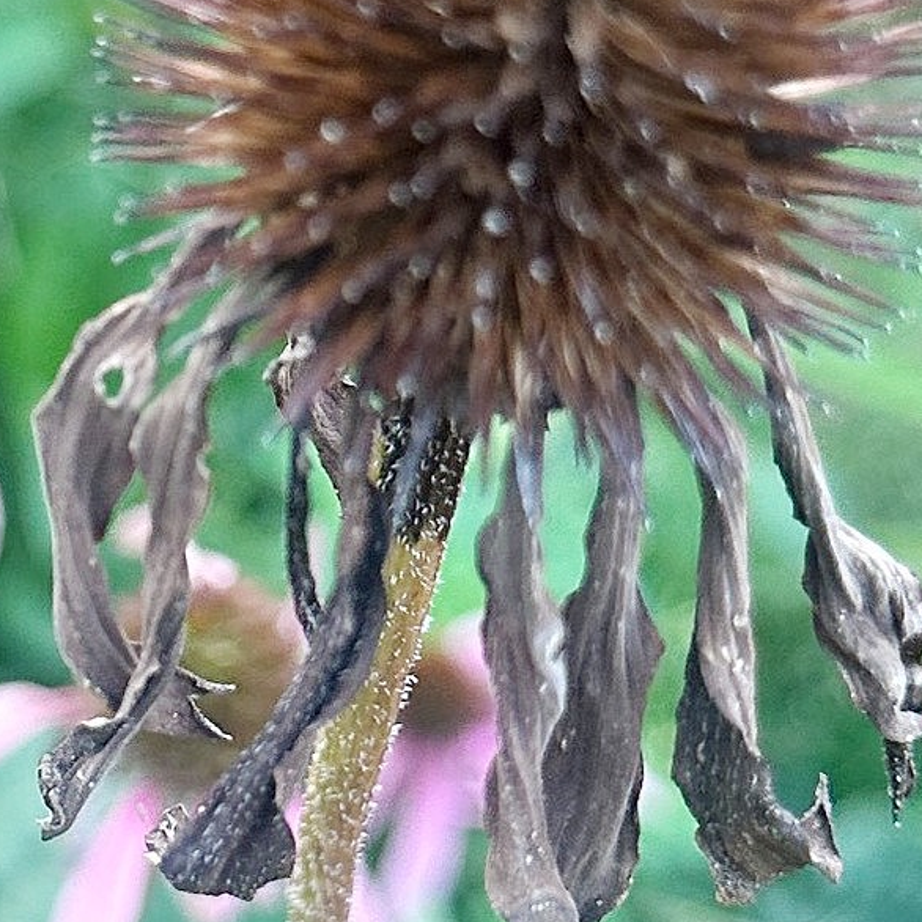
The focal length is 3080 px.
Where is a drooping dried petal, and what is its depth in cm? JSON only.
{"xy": [85, 507], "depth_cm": 15.7}
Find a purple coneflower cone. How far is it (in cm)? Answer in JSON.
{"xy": [526, 214], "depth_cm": 14.4}
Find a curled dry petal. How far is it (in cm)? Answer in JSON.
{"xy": [565, 732], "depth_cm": 15.0}
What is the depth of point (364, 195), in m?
0.144
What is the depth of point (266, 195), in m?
0.146
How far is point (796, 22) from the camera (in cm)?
14.6
